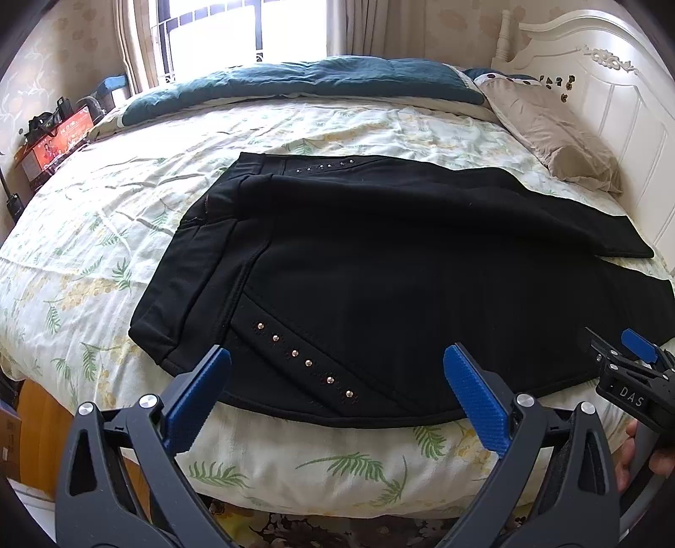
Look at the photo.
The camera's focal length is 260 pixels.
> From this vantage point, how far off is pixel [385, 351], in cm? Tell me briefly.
17.6 cm from the camera.
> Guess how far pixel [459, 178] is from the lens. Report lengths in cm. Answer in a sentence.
Its depth is about 32.4 cm.
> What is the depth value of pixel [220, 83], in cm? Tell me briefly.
About 62.3 cm from the camera.
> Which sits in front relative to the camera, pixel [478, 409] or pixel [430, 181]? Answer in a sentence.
Pretty sure it's pixel [478, 409].
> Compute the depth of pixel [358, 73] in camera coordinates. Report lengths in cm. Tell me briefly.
64.0 cm.
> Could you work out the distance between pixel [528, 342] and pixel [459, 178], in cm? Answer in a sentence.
I'd say 24.7 cm.
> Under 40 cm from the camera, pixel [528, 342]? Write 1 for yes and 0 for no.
1
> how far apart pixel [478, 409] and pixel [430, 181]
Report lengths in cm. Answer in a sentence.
It comes to 29.8 cm.
